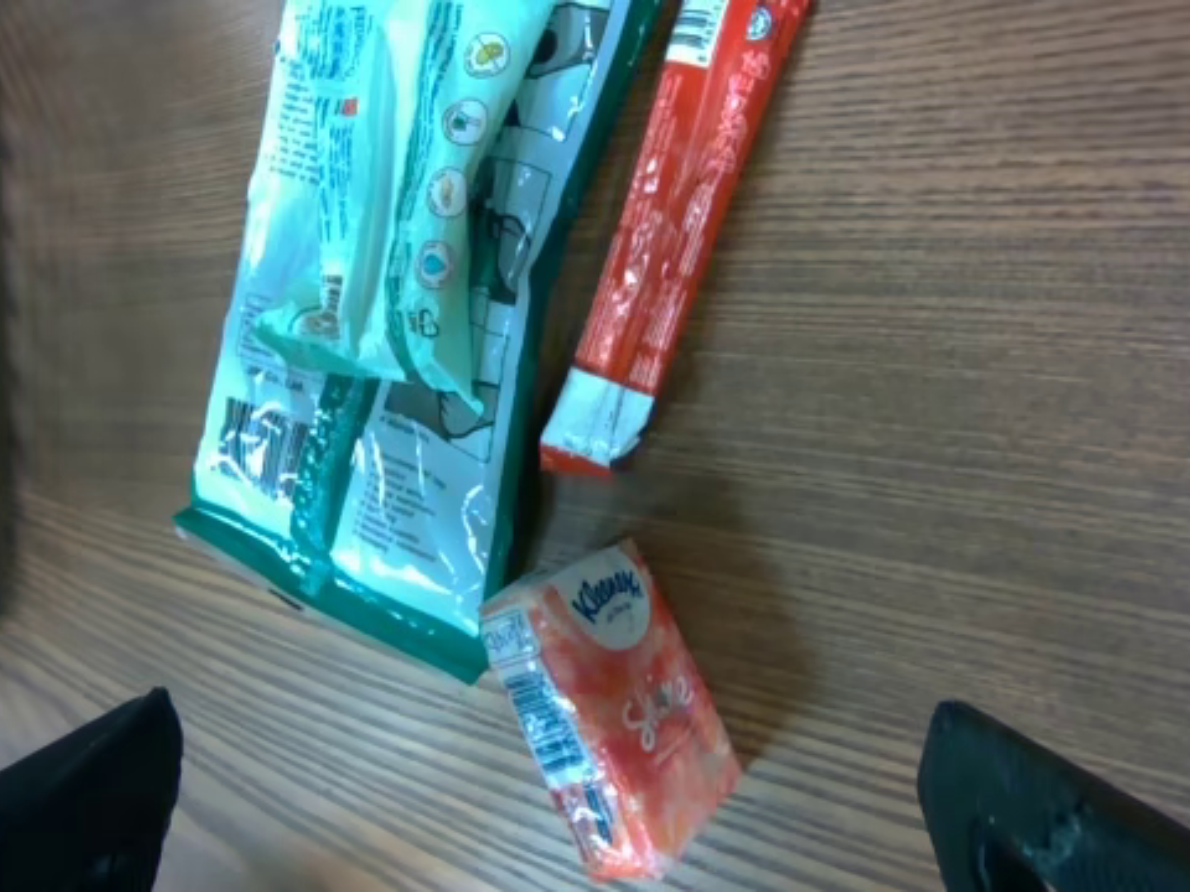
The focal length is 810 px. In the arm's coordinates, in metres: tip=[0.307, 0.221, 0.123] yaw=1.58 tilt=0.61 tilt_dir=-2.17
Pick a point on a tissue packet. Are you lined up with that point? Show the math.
Tissue packet: pixel (621, 722)
Going straight down, the gripper lands at: (808, 536)
Error right in the picture ≈ -0.032 m
Error up in the picture ≈ -0.040 m
Picture right, in the arm's axes = (cos(yaw), sin(yaw)) = (cos(1.58), sin(1.58)) = (-0.009, 1.000)
Picture up, in the arm's axes = (-sin(yaw), cos(yaw)) = (-1.000, -0.009)
Move = error right × picture right + error up × picture up = -0.032 × (-0.009, 1.000) + (-0.040) × (-1.000, -0.009) = (0.040, -0.032) m
Goal = tip + move = (0.307, 0.221) + (0.040, -0.032) = (0.347, 0.189) m
Distance to move = √(0.040² + (-0.032)²) = 0.051 m
Lined up (within 0.02 m)? 0.051 ≥ 0.02, so no
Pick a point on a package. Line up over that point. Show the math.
Package: pixel (732, 38)
Going straight down, the gripper lands at: (808, 536)
Error right in the picture ≈ -0.020 m
Error up in the picture ≈ 0.125 m
Picture right, in the arm's axes = (cos(yaw), sin(yaw)) = (cos(1.58), sin(1.58)) = (-0.009, 1.000)
Picture up, in the arm's axes = (-sin(yaw), cos(yaw)) = (-1.000, -0.009)
Move = error right × picture right + error up × picture up = -0.020 × (-0.009, 1.000) + 0.125 × (-1.000, -0.009) = (-0.125, -0.021) m
Goal = tip + move = (0.307, 0.221) + (-0.125, -0.021) = (0.182, 0.200) m
Distance to move = √((-0.125)² + (-0.021)²) = 0.127 m
Lined up to begin with (within 0.02 m)? 0.127 ≥ 0.02, so no
